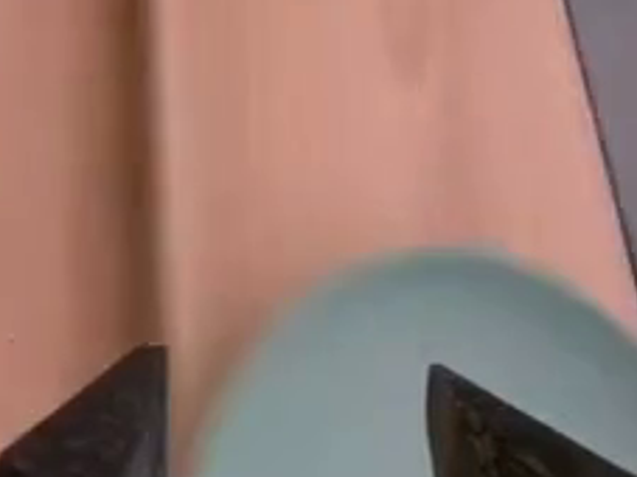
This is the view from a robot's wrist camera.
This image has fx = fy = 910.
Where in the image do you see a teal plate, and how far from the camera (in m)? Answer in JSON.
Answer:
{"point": [475, 321], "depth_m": 0.285}
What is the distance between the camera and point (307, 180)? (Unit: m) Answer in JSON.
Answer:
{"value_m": 0.293}
